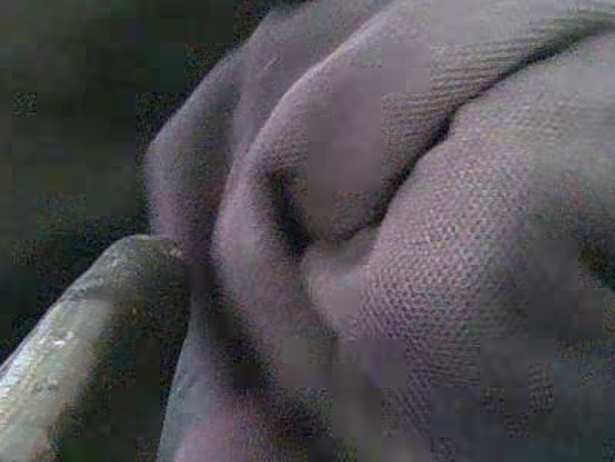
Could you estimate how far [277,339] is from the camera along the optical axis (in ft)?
0.30

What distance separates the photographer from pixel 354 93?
80 millimetres

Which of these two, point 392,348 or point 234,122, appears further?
point 234,122

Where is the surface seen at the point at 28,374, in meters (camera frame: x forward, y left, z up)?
(0.064, 0.028, -0.014)

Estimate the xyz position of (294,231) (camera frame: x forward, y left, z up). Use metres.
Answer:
(0.091, 0.002, 0.000)

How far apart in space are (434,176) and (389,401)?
1.02 inches

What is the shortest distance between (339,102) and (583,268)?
0.04 m

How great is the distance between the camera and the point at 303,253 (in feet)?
0.30

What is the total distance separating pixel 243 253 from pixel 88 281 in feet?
0.07

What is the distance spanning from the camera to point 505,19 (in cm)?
7.0

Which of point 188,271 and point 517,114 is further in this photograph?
point 188,271

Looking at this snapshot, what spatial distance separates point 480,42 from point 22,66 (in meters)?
0.13

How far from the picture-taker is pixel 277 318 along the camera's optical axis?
0.09m

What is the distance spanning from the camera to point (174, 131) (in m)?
0.12

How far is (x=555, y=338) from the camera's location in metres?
0.07

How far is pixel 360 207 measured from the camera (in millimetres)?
78

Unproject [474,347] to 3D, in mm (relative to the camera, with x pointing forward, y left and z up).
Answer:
(64, -17, -12)

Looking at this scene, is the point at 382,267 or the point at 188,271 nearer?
the point at 382,267

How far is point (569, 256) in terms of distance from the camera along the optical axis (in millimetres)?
66
